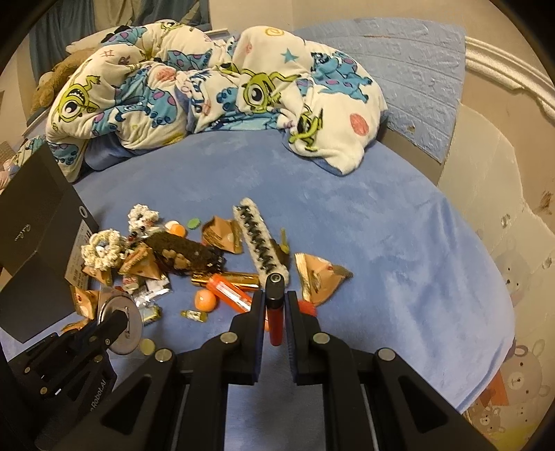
What depth would a depth sensor at the camera report for the point near <275, 305>? Give it in centimetres. -> Estimated at 11.4 cm.
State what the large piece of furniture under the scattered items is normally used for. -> Sleeping or resting on.
how far away is the point near <275, 305> from the blue bed near <364, 215>
Give it in centimetres. -> The distance is about 22.0 cm.
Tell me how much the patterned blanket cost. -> I can't tell what the blanket cost from the photo.
Find the distance between the blue bed near <364, 215> and the camera. Give it in centimetres. -> Roughly 28.0 cm from the viewpoint.
Roughly how far is pixel <435, 255> from pixel <142, 306> in the actual scene? Give it in centimetres. -> Roughly 38.0 cm in a straight line.
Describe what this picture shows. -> A black gripper reaches over a bed with a blue sheet, where a bunched-up cartoon-patterned blanket lies near the headboard, assorted small items are scattered in the middle, and a dark box stands at the left.
